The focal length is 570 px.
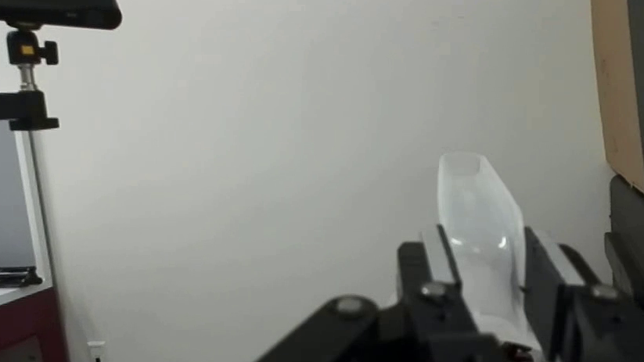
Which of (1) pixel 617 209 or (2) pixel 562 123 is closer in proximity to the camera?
(1) pixel 617 209

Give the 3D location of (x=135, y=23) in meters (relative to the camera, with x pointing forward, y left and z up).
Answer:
(1.244, 0.382, 0.326)

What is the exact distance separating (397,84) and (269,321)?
25.27 inches

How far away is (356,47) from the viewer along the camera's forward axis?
111.8 cm

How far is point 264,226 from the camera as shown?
1291 millimetres

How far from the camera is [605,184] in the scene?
1.032m

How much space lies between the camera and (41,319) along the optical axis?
1516mm

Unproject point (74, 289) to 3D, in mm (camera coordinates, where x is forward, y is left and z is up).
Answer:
(1503, 618, -276)

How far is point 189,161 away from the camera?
1.298m

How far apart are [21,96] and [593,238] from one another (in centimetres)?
96.5

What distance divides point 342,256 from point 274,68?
0.423m

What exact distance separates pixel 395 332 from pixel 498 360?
3.0cm

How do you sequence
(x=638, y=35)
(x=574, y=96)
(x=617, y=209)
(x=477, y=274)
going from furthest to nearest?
1. (x=574, y=96)
2. (x=617, y=209)
3. (x=638, y=35)
4. (x=477, y=274)

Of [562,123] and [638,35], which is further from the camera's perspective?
[562,123]

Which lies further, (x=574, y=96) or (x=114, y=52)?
(x=114, y=52)

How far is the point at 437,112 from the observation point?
1.102 meters

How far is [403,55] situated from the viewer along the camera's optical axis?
1.094m

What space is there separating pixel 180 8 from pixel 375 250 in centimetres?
63.8

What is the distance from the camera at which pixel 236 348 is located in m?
1.426

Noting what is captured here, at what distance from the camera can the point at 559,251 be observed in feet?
0.463

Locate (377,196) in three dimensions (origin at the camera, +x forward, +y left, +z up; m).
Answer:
(1.187, -0.117, -0.033)

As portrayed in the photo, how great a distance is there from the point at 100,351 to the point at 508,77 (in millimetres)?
1225

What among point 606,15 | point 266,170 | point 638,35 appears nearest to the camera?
point 638,35
